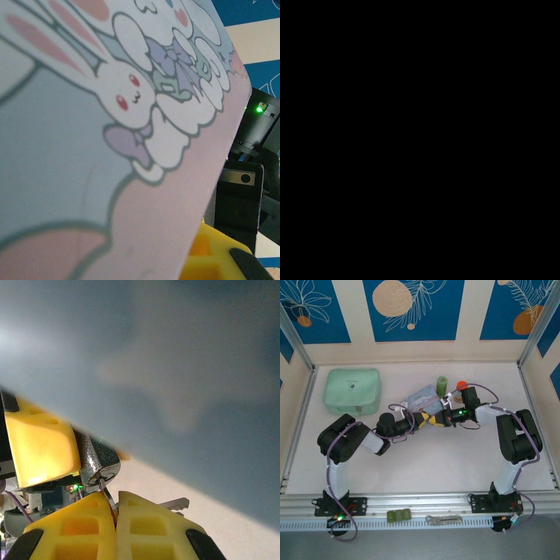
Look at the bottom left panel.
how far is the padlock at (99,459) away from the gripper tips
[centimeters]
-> 2.4 centimeters
